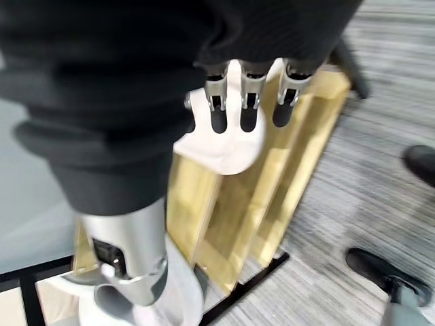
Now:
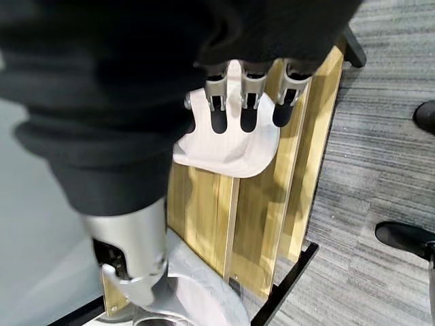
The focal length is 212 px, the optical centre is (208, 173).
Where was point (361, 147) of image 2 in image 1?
[349, 173]
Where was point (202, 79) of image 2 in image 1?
on the gripper
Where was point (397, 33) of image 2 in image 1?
[404, 75]
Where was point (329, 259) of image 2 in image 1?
[298, 271]
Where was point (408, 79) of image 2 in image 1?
[406, 120]
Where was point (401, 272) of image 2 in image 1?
[360, 298]
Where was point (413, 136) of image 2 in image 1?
[399, 174]
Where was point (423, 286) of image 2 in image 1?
[377, 317]
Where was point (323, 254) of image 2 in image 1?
[293, 265]
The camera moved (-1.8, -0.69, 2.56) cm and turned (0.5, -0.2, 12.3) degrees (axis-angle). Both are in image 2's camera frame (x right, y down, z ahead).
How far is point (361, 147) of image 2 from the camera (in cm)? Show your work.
Match in image 1: (349, 173)
Lens distortion: small
With the camera's turn undone = (349, 173) rotated by (-0.5, 0.2, -12.3) degrees = (347, 145)
Parallax in x = 347 - 361 = -14 px
Pixels from centre = 347 - 208 = 139 px
Depth = (focal length * move right - pixels from centre * move ahead) / parallax = (212 * (-1.8) - 139 * 2.56) / (-14) = (-381.6 - 355.84) / (-14) = -737.44 / (-14) = 52.7 cm
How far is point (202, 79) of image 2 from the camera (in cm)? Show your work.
Match in image 1: it moves with the camera, so can't triangulate
Depth by eye ≈ 6.3 cm
